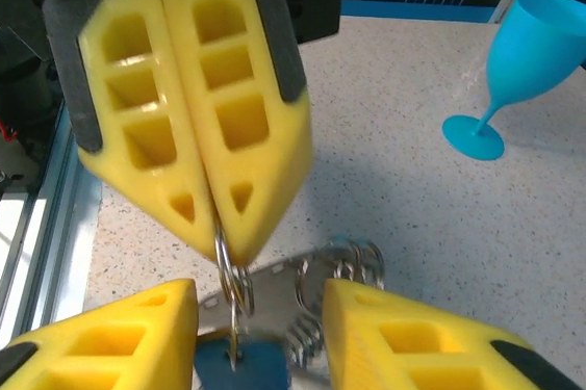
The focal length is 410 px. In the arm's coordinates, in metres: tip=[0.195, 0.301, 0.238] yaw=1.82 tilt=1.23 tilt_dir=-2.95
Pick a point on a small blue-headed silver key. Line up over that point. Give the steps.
Small blue-headed silver key: pixel (238, 367)
Going straight down, the gripper lands: below the picture
Error right in the picture ≈ -0.003 m
Error up in the picture ≈ -0.008 m (measured in the arm's xy plane; from this camera angle, the point appears above the landing spot)
Picture right, in the arm's axes = (cos(yaw), sin(yaw)) = (cos(1.82), sin(1.82)) = (-0.247, 0.969)
Picture up, in the arm's axes = (-sin(yaw), cos(yaw)) = (-0.969, -0.247)
Move = error right * picture right + error up * picture up = -0.003 * (-0.247, 0.969) + (-0.008) * (-0.969, -0.247) = (0.008, -0.001) m
New position = tip + move = (0.195, 0.301) + (0.008, -0.001) = (0.203, 0.300) m
Length of the move = sqrt(0.008^2 + (-0.001)^2) = 0.008 m
Lined up before moving (within 0.02 m)? 0.008 < 0.02, so yes
